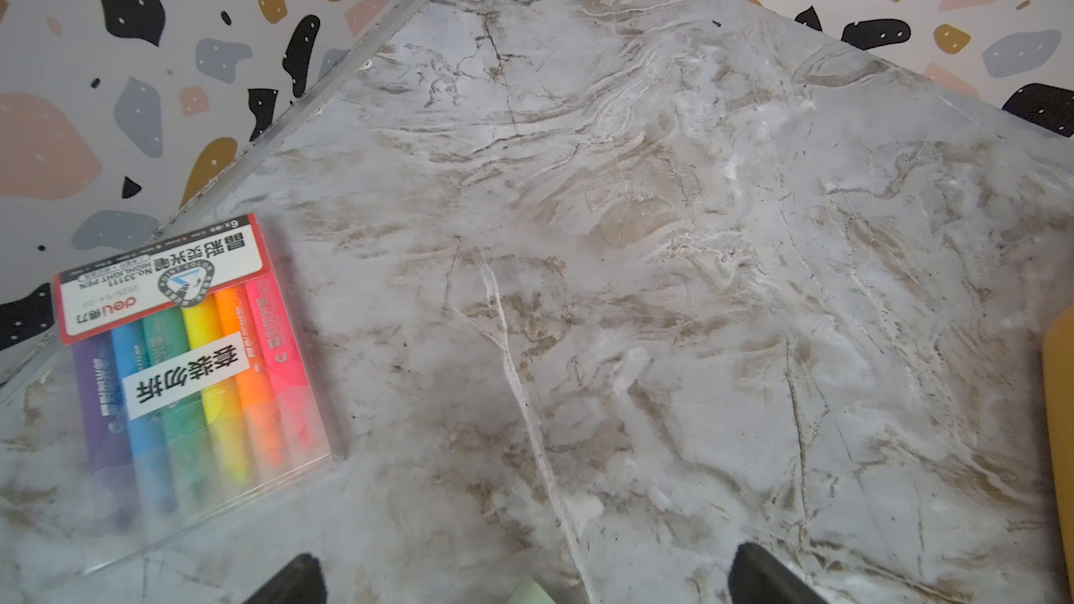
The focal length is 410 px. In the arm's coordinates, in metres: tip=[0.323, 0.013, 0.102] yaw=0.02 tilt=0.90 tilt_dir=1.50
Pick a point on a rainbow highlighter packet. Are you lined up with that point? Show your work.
Rainbow highlighter packet: pixel (202, 424)
Spot straight below the gripper: (496, 556)
Offset right in the image ≈ -0.132 m
Offset up in the image ≈ 0.051 m
Image right, in the arm's axes = (cos(yaw), sin(yaw)) = (cos(0.02), sin(0.02)) = (1.000, 0.020)
Image up, in the arm's axes = (-sin(yaw), cos(yaw)) = (-0.020, 1.000)
Move = offset right × image right + offset up × image up = -0.132 × (1.000, 0.020) + 0.051 × (-0.020, 1.000) = (-0.133, 0.048) m
Target = tip + move = (0.323, 0.013) + (-0.133, 0.048) = (0.190, 0.061) m
Length of the move = √((-0.133)² + 0.048²) = 0.141 m
Lined up (within 0.02 m)? 0.141 ≥ 0.02, so no
